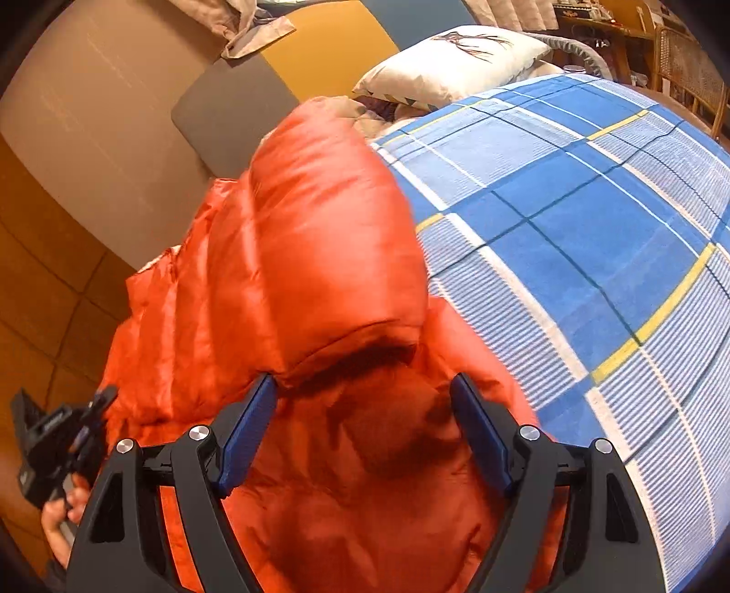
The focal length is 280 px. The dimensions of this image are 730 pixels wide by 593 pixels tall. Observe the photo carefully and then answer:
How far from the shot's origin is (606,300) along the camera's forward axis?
0.382 ft

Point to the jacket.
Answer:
[310,254]

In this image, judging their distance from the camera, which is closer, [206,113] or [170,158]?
[206,113]

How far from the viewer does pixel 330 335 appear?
0.360ft

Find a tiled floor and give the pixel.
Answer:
(40, 292)

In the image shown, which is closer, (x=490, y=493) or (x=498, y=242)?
(x=490, y=493)

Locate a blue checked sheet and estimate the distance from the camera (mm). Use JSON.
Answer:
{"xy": [570, 238], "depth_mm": 145}

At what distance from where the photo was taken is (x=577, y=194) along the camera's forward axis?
0.156m

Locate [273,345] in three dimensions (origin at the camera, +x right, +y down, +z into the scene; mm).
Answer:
(-43, 18, 125)

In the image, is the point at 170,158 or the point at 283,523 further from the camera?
the point at 170,158

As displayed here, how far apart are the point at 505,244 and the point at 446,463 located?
0.139 meters

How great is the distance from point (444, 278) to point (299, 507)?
15.8 centimetres

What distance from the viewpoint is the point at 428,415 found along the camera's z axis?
0.110 metres

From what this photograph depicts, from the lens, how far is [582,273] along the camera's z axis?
0.430 feet

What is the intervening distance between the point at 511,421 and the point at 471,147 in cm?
25.7

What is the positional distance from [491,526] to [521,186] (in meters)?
0.223

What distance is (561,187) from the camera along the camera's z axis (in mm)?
165

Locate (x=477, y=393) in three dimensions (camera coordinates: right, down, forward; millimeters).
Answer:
(40, 31, 93)

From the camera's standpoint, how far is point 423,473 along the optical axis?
0.102 metres

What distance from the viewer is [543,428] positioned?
0.348ft

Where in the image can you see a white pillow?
(452,63)
